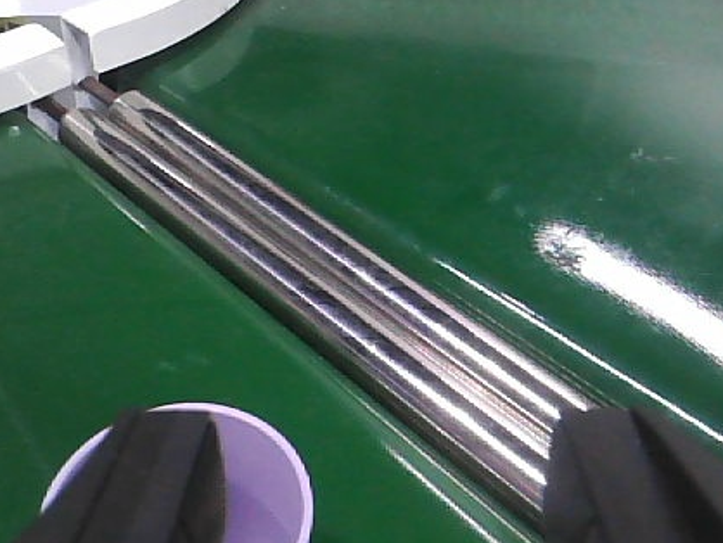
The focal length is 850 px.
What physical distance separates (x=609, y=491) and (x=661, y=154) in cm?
50.3

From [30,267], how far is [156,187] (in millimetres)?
93

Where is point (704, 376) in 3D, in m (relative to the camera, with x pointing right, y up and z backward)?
(0.175, -0.053, -0.436)

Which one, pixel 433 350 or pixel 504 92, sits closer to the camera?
pixel 433 350

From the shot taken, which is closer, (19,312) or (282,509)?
(282,509)

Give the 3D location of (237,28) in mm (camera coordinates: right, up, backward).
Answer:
(-99, 196, -683)

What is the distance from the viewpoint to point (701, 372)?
0.437 m

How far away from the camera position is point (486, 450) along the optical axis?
0.399 m

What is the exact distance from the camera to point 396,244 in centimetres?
50.0

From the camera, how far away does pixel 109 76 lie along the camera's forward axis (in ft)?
2.020

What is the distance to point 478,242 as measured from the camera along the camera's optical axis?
0.504 meters

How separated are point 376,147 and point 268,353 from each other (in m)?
0.194

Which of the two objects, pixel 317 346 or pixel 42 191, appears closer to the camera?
pixel 317 346

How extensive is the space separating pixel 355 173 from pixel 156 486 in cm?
45.5

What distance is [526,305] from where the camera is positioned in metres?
0.468

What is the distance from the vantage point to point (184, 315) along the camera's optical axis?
451 mm

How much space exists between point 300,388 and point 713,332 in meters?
0.223

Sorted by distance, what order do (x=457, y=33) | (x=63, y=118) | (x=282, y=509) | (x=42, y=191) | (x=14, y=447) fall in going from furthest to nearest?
(x=457, y=33) > (x=63, y=118) > (x=42, y=191) > (x=14, y=447) > (x=282, y=509)

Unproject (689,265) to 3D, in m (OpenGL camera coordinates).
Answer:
(0.191, 0.004, -0.495)

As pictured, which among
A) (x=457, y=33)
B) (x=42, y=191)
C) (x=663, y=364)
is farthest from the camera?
(x=457, y=33)

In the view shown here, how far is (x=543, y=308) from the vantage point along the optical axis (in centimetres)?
46.6

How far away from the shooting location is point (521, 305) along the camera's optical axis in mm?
468

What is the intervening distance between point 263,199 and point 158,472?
0.426m
